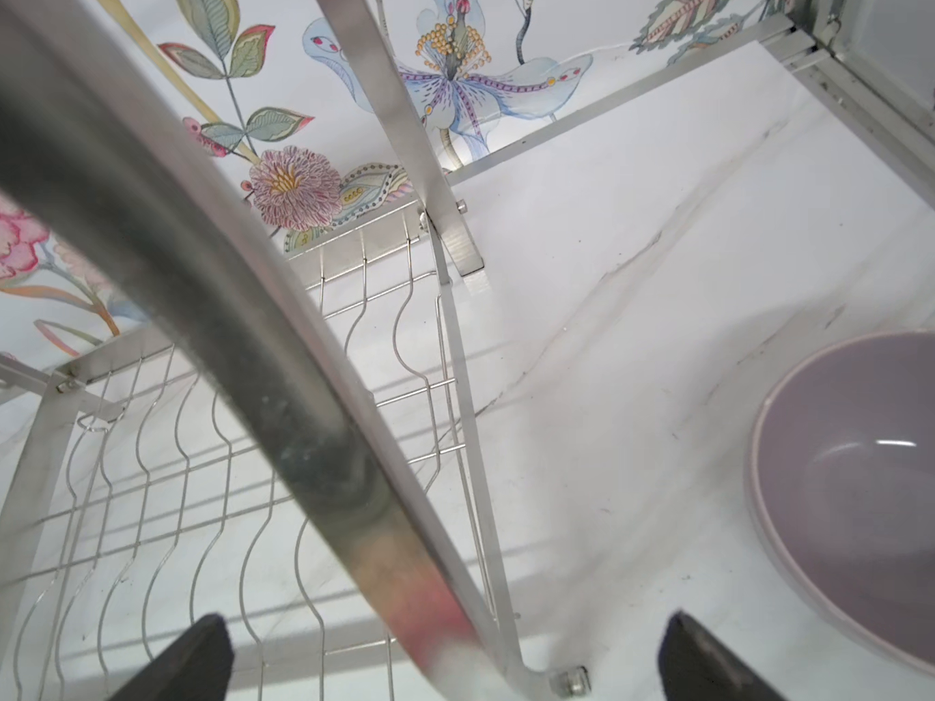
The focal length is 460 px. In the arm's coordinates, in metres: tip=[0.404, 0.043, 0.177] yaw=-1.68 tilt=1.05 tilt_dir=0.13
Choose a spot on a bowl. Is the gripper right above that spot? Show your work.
Bowl: at (929, 471)
Spot straight below the gripper: (445, 639)
Offset right in the image ~ 0.164 m
Offset up in the image ~ 0.059 m
Image right, in the arm's axes = (cos(yaw), sin(yaw)) = (cos(-1.68), sin(-1.68)) = (-0.109, -0.994)
Image up, in the arm's axes = (-sin(yaw), cos(yaw)) = (0.994, -0.109)
Move = offset right * image right + offset up * image up = 0.164 * (-0.109, -0.994) + 0.059 * (0.994, -0.109) = (0.041, -0.169) m
New position = tip + move = (0.404, 0.043) + (0.041, -0.169) = (0.445, -0.126) m
Length of the move = sqrt(0.041**2 + (-0.169)**2) = 0.174 m
Lined up (within 0.02 m)? 0.174 >= 0.02, so no
